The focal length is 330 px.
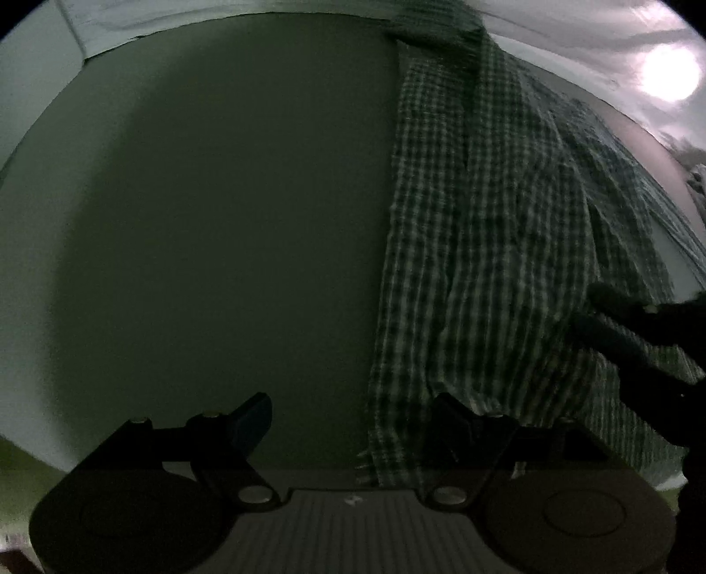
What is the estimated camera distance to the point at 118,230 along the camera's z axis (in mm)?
182

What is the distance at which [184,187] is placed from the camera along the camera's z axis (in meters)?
0.199

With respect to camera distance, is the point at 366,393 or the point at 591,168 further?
the point at 591,168

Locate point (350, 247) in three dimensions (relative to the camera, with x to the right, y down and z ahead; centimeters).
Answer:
(-0.2, -3.6, 19.5)

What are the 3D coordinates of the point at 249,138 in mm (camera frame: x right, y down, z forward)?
(-81, -131, 222)

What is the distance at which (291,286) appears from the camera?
0.181 meters

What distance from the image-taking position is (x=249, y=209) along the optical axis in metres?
0.197

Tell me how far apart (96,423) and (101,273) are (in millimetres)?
97

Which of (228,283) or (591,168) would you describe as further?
(591,168)

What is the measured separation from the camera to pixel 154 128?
0.221 meters

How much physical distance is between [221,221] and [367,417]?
14.6 centimetres

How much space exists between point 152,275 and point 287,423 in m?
0.120

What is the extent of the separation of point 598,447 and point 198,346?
18.2 centimetres

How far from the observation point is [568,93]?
1.271ft

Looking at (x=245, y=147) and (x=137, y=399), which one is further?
(x=245, y=147)

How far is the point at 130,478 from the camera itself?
0.178ft

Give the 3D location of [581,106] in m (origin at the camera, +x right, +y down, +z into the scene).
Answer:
(0.352, -0.311, 0.344)

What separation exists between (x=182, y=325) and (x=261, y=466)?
88mm

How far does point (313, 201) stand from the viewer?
0.671 ft

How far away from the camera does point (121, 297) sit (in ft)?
0.544

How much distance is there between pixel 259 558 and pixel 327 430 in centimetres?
11.7
